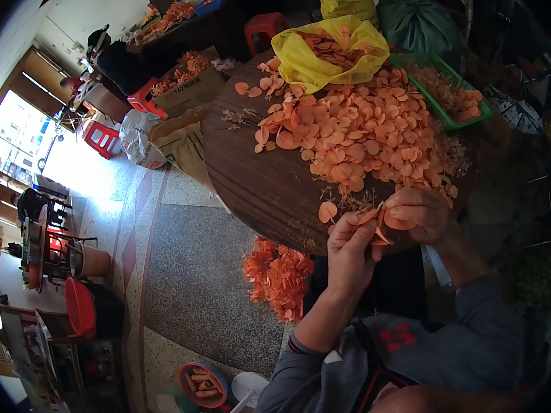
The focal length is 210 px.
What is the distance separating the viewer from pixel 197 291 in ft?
3.953

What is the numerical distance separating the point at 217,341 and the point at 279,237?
1042mm

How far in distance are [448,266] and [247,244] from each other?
1060 millimetres

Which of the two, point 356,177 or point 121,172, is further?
point 121,172

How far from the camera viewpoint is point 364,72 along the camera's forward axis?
416 mm

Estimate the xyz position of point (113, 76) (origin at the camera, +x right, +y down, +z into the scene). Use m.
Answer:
(-1.485, -1.199, 1.229)

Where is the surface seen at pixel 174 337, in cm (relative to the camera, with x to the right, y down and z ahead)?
(-69.8, 91.5, 114.1)

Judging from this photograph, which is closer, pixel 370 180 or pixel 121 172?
pixel 370 180

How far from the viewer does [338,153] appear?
1.445ft

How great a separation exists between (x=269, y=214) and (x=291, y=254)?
17.75 inches

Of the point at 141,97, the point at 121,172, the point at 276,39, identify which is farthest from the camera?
the point at 121,172

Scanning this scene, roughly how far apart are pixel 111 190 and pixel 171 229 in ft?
3.861

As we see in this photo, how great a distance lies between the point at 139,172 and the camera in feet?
5.553

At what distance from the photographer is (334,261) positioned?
255 millimetres

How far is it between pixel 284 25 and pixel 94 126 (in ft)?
7.506

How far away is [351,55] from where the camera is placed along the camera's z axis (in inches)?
19.67

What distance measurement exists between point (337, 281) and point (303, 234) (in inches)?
7.83

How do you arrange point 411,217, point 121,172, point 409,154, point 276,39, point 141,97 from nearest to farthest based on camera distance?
1. point 411,217
2. point 409,154
3. point 276,39
4. point 141,97
5. point 121,172

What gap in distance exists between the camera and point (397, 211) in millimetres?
216

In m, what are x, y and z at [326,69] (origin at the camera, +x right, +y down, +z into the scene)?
(0.133, -0.359, 0.456)

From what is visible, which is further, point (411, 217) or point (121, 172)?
point (121, 172)

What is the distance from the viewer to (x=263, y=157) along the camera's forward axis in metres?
0.533

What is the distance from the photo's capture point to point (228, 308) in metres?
1.113
